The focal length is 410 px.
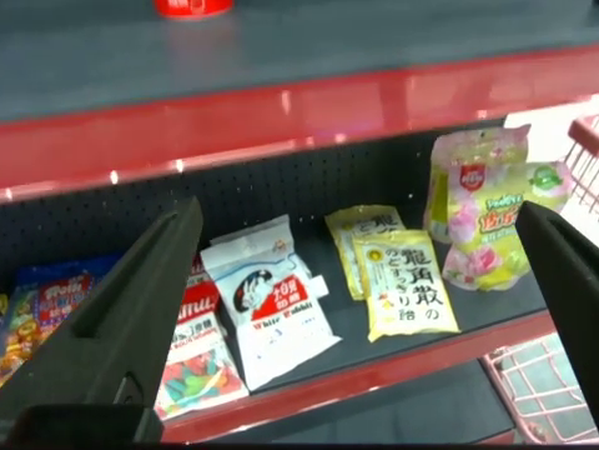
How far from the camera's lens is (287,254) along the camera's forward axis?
0.63 m

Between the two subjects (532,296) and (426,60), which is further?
(532,296)

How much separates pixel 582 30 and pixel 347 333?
44.0 centimetres

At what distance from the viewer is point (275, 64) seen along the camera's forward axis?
0.26 meters

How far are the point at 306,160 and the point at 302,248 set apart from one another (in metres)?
0.15

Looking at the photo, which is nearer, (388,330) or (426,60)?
(426,60)

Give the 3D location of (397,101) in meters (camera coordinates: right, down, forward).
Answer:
(0.064, -0.079, 0.261)

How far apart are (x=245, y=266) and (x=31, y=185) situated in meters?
0.39

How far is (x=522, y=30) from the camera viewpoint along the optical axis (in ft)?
0.92

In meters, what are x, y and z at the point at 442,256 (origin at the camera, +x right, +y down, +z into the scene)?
(0.234, 0.053, 0.652)

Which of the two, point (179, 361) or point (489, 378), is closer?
point (179, 361)

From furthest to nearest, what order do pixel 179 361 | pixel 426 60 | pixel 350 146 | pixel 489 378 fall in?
pixel 489 378 > pixel 350 146 > pixel 179 361 > pixel 426 60

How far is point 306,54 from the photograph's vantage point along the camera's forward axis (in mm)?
265

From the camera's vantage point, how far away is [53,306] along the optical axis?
23.66 inches

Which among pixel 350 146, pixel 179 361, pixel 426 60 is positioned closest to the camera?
pixel 426 60

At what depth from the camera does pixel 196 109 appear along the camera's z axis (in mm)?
243

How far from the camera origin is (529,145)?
25.51 inches

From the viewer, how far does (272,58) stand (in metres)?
0.26

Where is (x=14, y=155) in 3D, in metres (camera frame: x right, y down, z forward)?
(-0.155, -0.038, 0.236)

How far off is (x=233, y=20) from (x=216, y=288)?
371 mm

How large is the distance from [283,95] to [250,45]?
6.4 centimetres

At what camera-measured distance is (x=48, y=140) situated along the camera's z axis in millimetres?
236

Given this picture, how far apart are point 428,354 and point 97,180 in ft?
1.59
